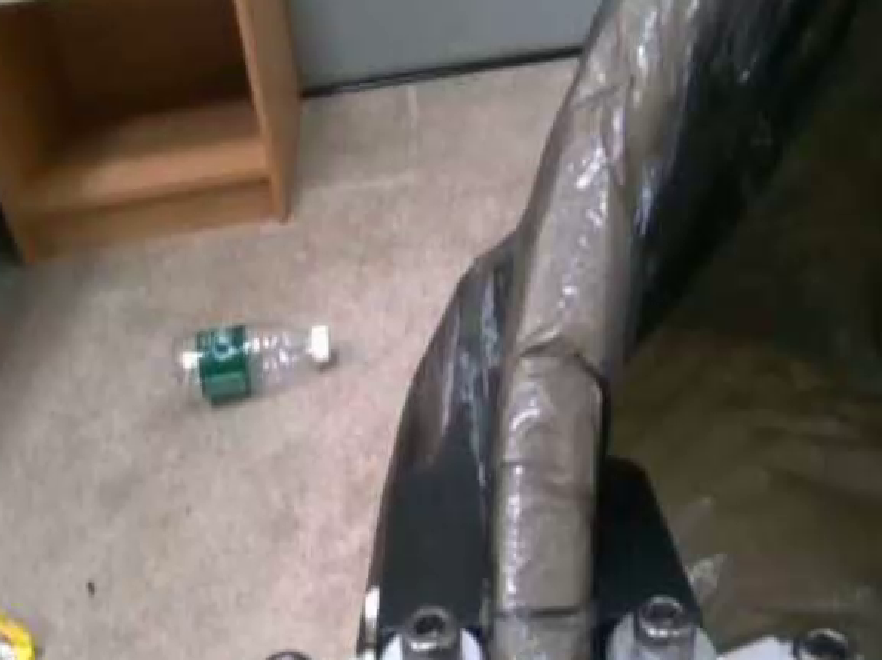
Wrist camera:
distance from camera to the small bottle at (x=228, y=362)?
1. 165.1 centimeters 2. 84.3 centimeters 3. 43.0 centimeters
2. 84.3 centimeters
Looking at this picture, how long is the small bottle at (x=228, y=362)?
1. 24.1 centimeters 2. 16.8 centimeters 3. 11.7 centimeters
2. 16.8 centimeters
